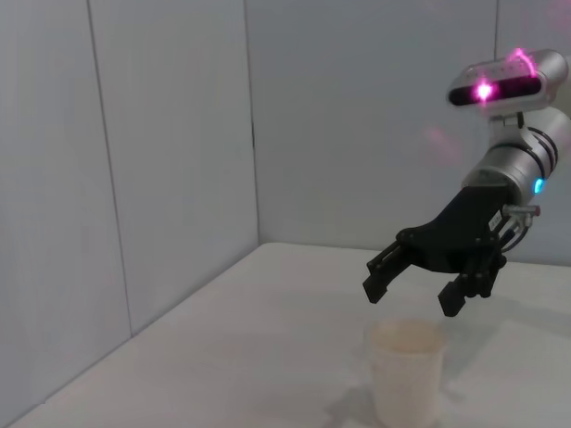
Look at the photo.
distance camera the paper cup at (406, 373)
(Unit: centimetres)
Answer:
49.2 centimetres
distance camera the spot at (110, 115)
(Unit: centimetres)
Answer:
65.1 centimetres
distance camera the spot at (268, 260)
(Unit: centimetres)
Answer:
97.2 centimetres
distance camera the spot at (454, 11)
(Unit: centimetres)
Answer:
86.1 centimetres
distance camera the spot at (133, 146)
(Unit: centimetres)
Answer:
69.3 centimetres
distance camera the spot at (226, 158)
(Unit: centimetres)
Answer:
92.8 centimetres
